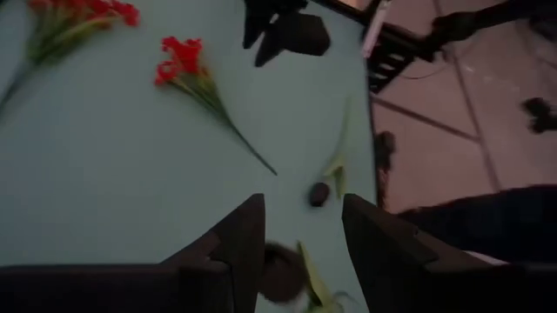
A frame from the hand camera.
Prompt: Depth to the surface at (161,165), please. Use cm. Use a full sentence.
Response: The z-distance from the camera to the surface at (161,165) is 43.9 centimeters.

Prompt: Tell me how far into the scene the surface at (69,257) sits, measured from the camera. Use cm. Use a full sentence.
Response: The distance between the lens and the surface at (69,257) is 34.6 centimeters.

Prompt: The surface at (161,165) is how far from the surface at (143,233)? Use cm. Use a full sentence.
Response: As the crow flies, the surface at (143,233) to the surface at (161,165) is 10.6 centimeters.

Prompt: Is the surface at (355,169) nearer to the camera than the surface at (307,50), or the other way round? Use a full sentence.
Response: Of the surface at (355,169) and the surface at (307,50), the one nearer the lens is the surface at (307,50).

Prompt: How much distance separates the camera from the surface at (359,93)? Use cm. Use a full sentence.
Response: The surface at (359,93) is at a depth of 69.8 centimeters.

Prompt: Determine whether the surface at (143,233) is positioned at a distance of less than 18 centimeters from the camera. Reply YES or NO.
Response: NO.

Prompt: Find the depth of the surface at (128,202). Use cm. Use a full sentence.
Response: The estimated depth of the surface at (128,202) from the camera is 39.9 centimeters.

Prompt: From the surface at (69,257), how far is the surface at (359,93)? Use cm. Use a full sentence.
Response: Between the surface at (69,257) and the surface at (359,93), the distance is 64.4 centimeters.

